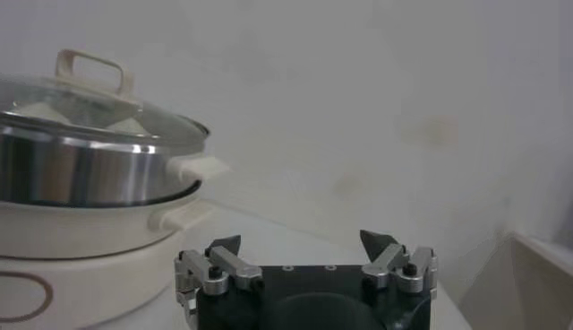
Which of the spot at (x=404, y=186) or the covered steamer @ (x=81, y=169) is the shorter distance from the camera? The covered steamer @ (x=81, y=169)
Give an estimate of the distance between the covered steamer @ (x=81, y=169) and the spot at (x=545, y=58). ~83.1cm
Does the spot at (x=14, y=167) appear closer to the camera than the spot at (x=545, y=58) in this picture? Yep
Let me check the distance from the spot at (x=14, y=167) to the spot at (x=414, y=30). ~69.4cm
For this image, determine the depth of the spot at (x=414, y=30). ~62.8cm
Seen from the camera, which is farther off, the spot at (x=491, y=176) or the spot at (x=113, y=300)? The spot at (x=491, y=176)
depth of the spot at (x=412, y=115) ~65.9cm
